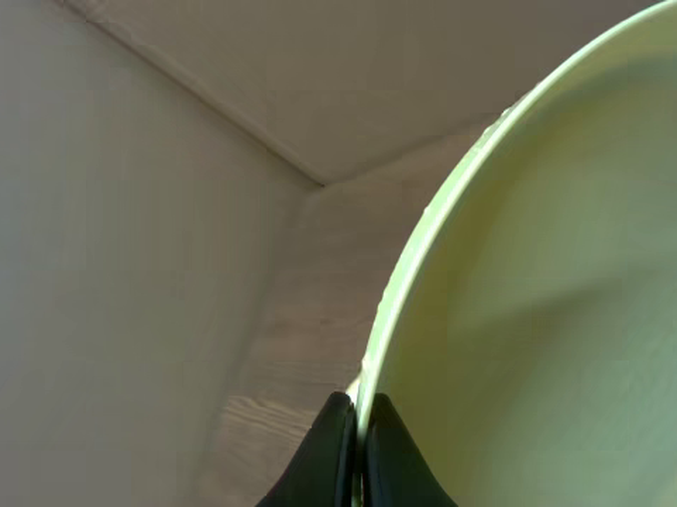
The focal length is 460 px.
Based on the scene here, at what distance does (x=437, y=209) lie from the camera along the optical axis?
8.7 cm

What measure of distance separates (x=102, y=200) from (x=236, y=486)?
17.09 inches

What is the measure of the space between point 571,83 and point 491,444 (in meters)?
0.084

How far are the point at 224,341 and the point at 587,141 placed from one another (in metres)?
0.714

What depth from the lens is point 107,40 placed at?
685mm

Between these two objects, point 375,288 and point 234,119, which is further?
point 234,119

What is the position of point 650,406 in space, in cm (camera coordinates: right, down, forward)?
(8.8, 4.3, 12.4)

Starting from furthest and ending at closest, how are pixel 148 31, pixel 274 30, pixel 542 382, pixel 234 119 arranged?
pixel 234 119, pixel 148 31, pixel 274 30, pixel 542 382

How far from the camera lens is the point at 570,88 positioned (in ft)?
0.303

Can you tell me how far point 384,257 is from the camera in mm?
584

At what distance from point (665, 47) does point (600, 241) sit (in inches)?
1.75

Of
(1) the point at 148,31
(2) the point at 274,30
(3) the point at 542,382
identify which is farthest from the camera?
(1) the point at 148,31

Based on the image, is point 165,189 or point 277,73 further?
point 165,189

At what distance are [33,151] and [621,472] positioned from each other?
0.716m

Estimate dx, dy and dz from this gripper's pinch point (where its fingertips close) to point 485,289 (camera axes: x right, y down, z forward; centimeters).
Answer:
(2.9, -2.6, 0.5)

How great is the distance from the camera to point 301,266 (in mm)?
757

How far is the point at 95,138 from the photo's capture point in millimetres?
664

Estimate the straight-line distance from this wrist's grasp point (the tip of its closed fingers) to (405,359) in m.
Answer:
0.016

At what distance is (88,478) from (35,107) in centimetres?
49.9

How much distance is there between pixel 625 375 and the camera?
12.0 centimetres

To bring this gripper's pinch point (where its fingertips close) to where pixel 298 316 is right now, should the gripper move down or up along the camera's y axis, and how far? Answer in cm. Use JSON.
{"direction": "down", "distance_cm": 5.9}

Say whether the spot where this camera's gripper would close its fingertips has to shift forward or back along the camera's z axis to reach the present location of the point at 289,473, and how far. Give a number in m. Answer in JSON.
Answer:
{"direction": "back", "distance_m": 0.032}

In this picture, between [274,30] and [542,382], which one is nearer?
[542,382]

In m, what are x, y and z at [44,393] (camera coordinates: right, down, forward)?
(-0.377, 0.180, 0.599)

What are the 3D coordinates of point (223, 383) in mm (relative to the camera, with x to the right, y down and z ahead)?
(-184, 210, 744)

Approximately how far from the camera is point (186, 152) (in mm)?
743

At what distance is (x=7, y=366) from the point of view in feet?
1.900
